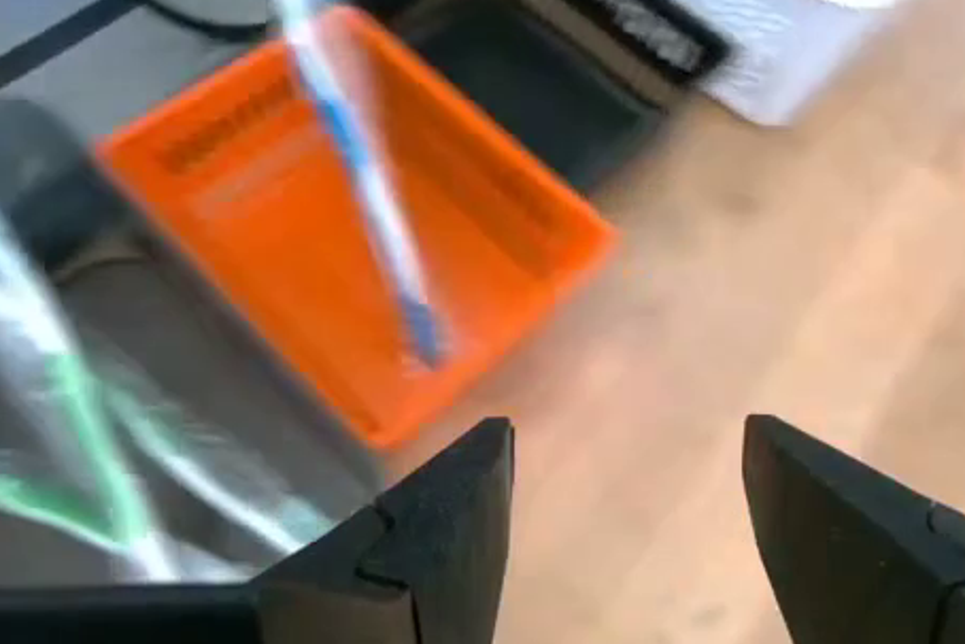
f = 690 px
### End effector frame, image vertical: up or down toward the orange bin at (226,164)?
up

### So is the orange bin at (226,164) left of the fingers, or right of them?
left

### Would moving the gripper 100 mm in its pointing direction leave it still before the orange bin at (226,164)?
Yes.

